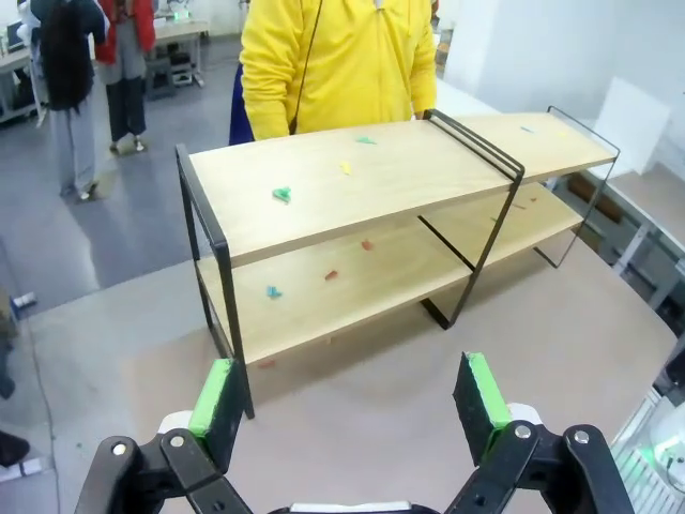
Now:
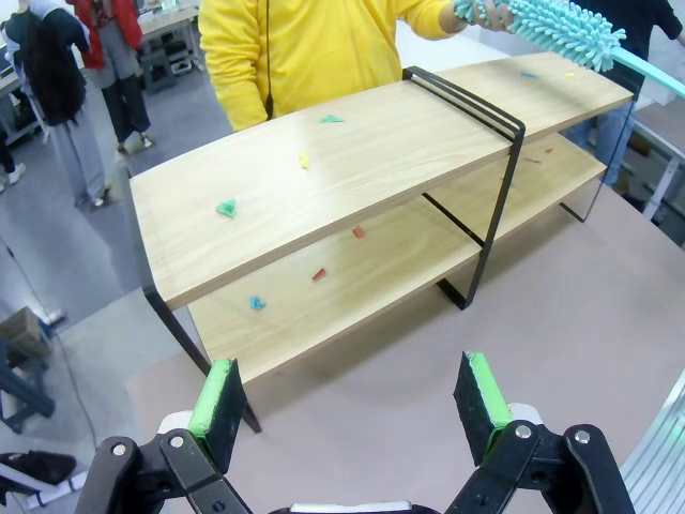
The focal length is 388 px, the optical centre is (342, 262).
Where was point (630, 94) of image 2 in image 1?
[613, 156]
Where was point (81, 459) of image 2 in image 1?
[35, 445]
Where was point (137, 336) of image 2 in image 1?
[108, 332]
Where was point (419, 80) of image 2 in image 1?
[437, 121]
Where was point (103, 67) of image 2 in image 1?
[112, 63]
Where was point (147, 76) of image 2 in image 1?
[148, 81]
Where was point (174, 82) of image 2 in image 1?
[173, 93]
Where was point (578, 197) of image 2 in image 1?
[553, 246]
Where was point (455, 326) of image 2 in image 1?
[439, 342]
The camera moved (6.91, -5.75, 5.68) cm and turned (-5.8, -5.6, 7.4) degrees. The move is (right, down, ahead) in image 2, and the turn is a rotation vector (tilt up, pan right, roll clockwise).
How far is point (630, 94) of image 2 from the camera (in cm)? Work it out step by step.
In image 1: (613, 156)
Lens distortion: too large to triangulate
Estimated depth ≈ 52.1 cm
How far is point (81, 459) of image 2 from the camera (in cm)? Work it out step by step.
In image 1: (35, 445)
Lens distortion: too large to triangulate
Estimated depth ≈ 120.7 cm
